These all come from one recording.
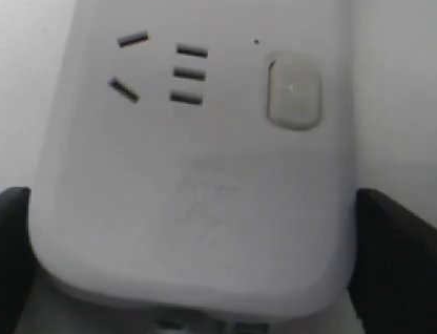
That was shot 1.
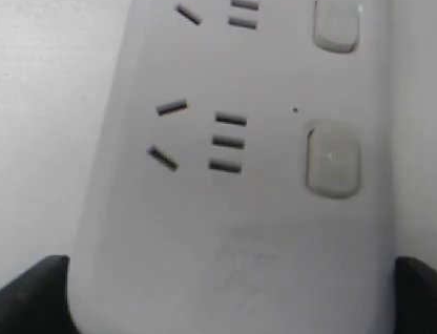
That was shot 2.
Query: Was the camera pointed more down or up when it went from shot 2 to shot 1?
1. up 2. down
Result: 2
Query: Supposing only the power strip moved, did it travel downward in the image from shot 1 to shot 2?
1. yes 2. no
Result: 1
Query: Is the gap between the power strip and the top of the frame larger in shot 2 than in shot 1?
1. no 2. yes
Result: 2
